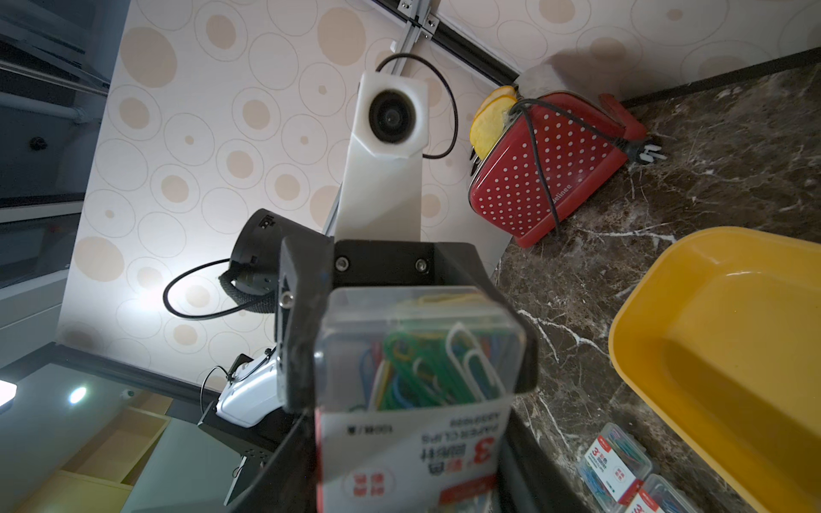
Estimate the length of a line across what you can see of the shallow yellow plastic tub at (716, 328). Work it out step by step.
Real size ≈ 18.7 cm
Opposite edges: (715, 228), (715, 469)
Size in the image = 469 − 228 = 241 px
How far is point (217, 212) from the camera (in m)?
0.69
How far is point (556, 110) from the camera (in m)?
0.43
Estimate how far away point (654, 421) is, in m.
0.31
